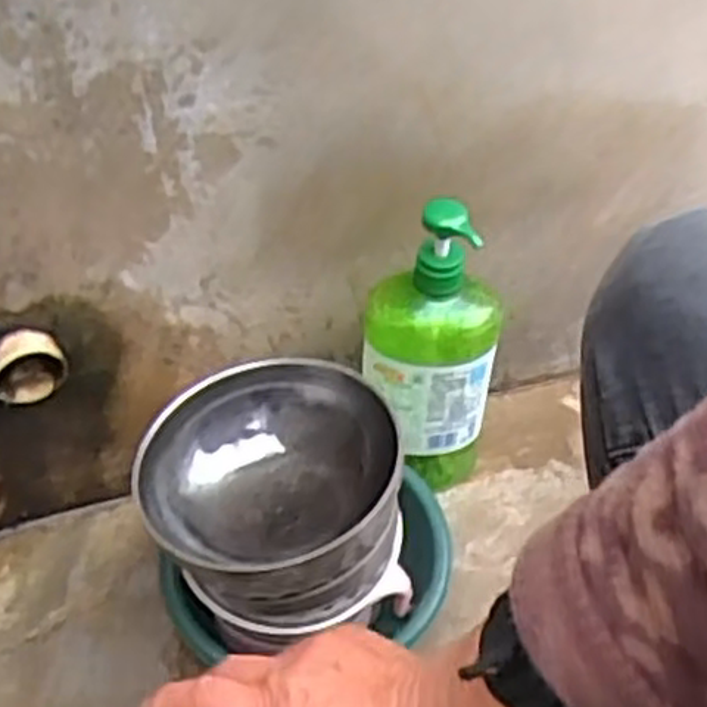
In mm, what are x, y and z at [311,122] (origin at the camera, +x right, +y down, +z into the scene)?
(-27, -151, 665)

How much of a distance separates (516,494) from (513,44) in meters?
0.36

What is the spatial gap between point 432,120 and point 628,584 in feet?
1.35

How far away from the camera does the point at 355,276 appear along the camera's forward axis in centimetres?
76.4

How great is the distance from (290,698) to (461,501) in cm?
38.6

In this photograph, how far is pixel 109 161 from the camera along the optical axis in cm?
63.7

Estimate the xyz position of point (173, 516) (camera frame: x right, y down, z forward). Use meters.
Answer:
(-0.115, 0.104, 0.665)

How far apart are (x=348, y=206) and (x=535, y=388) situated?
292 mm

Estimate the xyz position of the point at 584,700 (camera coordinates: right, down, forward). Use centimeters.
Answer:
(8.6, 12.8, 37.9)

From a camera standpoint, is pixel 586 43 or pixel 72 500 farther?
pixel 72 500

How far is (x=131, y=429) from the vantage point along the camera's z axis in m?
0.79

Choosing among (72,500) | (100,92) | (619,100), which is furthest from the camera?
(72,500)

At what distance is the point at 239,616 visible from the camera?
0.64 meters

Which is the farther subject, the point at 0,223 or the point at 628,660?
the point at 0,223

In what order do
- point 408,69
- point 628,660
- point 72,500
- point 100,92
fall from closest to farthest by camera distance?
point 628,660 < point 100,92 < point 408,69 < point 72,500

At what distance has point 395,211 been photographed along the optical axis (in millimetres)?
729

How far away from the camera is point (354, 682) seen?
477 millimetres

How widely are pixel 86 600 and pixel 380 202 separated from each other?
368mm

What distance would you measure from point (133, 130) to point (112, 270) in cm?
10.3

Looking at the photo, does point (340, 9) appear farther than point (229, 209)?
No

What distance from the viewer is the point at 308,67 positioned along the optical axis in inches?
25.10

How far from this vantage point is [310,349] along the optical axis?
0.81 m

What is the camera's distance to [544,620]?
0.39 meters
